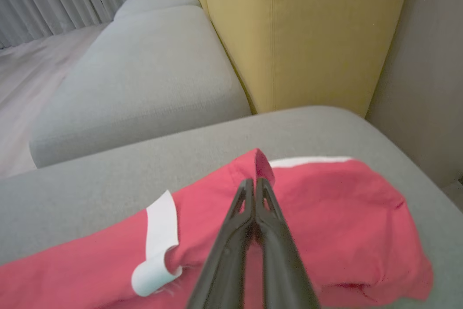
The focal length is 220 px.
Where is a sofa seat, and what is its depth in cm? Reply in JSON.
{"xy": [151, 87], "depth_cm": 54.4}
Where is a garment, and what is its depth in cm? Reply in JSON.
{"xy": [344, 209], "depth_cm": 21.0}
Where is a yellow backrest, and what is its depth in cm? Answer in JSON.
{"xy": [305, 39], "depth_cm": 40.9}
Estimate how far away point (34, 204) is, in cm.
28.9
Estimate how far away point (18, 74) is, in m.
1.813
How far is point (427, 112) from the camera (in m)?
0.465
